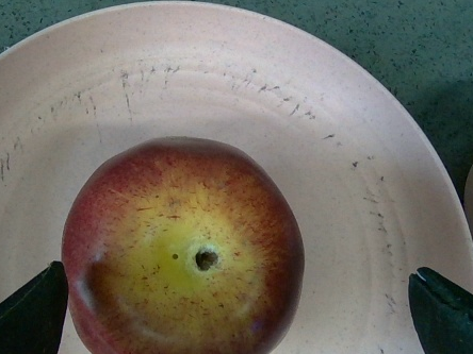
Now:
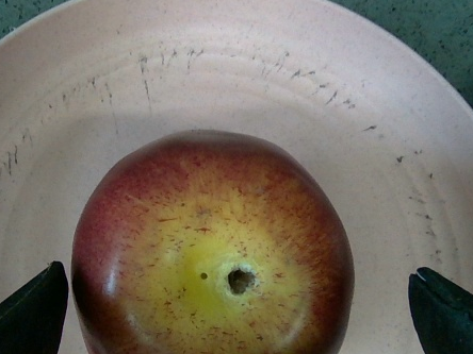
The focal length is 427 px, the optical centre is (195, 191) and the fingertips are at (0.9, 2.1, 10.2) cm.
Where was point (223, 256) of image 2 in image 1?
[191, 239]
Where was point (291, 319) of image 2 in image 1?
[247, 290]
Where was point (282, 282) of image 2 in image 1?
[240, 259]
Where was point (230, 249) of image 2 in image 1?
[197, 233]
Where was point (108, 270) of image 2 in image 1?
[94, 252]
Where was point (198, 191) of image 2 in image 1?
[170, 186]
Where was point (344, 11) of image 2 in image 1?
[303, 33]
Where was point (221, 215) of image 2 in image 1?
[189, 205]
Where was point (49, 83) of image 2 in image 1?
[38, 97]
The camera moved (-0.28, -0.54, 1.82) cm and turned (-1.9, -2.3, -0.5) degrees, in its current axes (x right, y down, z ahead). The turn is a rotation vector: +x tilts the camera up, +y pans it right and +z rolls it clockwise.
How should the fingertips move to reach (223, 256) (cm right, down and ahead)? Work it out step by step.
Match in image 1: (191, 239)
Lens distortion: small
With the camera's turn undone = (191, 239) rotated by (1.9, 2.3, 0.5) degrees = (208, 225)
Disparity in y = 225 - 256 = -31 px
Pixels from centre = 225 - 191 = 34 px
Depth = (focal length × move down - pixels from centre × move ahead) / disparity = (427 × (-0.54) - 34 × 1.82) / (-31) = (-230.58 - 61.88) / (-31) = -292.46 / (-31) = 9.4 cm
Right of the camera = (x - centre x) × depth / focal length = (223 - 195) × 9.4 / 427 = 0.6 cm
Down from the camera = (y - centre y) × depth / focal length = (256 - 191) × 9.4 / 427 = 1.4 cm
Offset = (right, down, depth) - fingertips = (0.6, 1.4, 9.4) - (0.9, 2.1, 10.2) = (-0.3, -0.7, -0.8) cm
Between the fingers? yes
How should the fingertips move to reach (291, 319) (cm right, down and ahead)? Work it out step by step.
Match in image 1: (247, 290)
Lens distortion: small
With the camera's turn undone = (247, 290) rotated by (1.9, 2.3, 0.5) degrees = (263, 276)
Disparity in y = 276 - 319 = -43 px
Pixels from centre = 276 - 191 = 85 px
Depth = (focal length × move down - pixels from centre × move ahead) / disparity = (427 × (-0.54) - 85 × 1.82) / (-43) = (-230.58 - 154.7) / (-43) = -385.28 / (-43) = 9.0 cm
Right of the camera = (x - centre x) × depth / focal length = (291 - 195) × 9.0 / 427 = 2.0 cm
Down from the camera = (y - centre y) × depth / focal length = (319 - 191) × 9.0 / 427 = 2.7 cm
Offset = (right, down, depth) - fingertips = (2.0, 2.7, 9.0) - (0.9, 2.1, 10.2) = (1.1, 0.6, -1.2) cm
Between the fingers? yes
